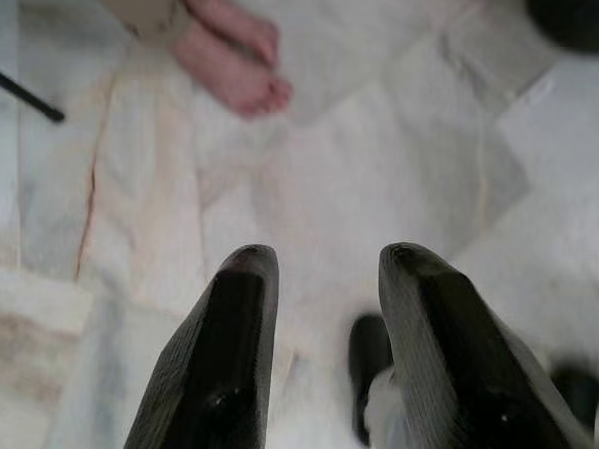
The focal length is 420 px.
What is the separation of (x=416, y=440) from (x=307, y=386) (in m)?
0.61

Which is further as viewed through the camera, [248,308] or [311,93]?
[311,93]

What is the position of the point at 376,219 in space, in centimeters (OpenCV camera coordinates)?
(12.7, -0.8, 69.6)

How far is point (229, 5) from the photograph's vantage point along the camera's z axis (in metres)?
0.73

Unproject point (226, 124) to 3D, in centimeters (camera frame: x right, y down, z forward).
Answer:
(-13.0, -17.7, 74.5)

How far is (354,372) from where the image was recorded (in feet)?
1.99

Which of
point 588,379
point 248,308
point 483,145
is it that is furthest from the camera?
point 483,145

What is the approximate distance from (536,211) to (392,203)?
0.769 feet

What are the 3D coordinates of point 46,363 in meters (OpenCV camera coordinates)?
(-0.415, 0.228, 0.681)

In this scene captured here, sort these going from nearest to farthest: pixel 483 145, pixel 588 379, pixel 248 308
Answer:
1. pixel 248 308
2. pixel 588 379
3. pixel 483 145

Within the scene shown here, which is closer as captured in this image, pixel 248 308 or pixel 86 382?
pixel 248 308

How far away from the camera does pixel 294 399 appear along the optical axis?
0.64m

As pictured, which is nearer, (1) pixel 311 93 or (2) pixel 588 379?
(2) pixel 588 379

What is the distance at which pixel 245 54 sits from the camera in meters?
0.75

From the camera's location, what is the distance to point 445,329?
0.06m

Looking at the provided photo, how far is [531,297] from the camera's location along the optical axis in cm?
66.3

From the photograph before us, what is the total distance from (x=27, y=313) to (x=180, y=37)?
1.715 feet

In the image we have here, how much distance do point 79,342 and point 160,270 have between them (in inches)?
6.93

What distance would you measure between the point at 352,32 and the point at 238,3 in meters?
0.23

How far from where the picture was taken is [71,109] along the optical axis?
0.79 metres

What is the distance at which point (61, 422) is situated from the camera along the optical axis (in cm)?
66.2

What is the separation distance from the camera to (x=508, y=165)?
2.308 feet

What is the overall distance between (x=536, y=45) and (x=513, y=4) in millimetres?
98
